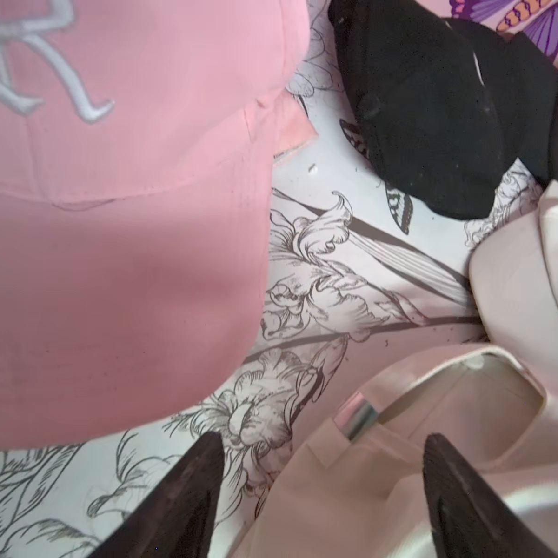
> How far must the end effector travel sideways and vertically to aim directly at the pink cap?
left: 74 mm and up: 84 mm
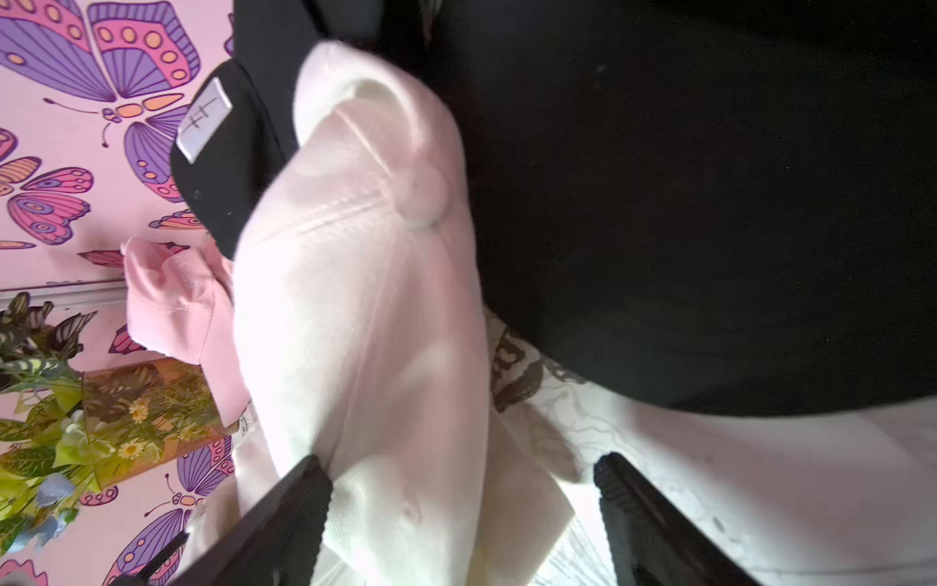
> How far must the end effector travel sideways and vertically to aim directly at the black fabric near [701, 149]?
right: 52 mm and up: 81 mm
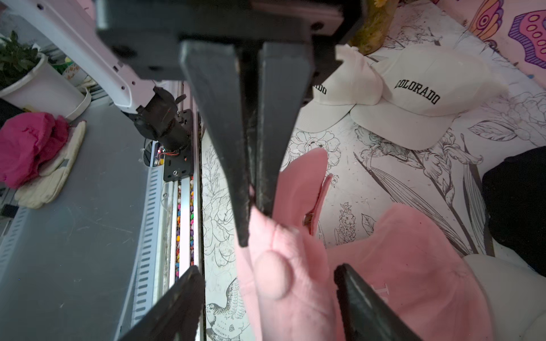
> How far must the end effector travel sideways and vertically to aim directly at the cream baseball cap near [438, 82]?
right: 300 mm and up: 62 mm
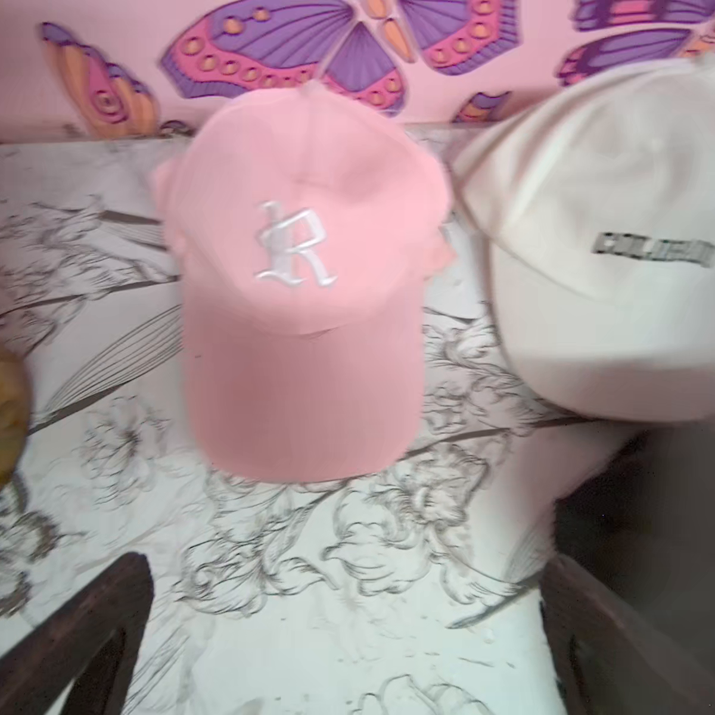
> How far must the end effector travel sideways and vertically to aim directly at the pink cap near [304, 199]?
left: 22 mm and up: 60 mm
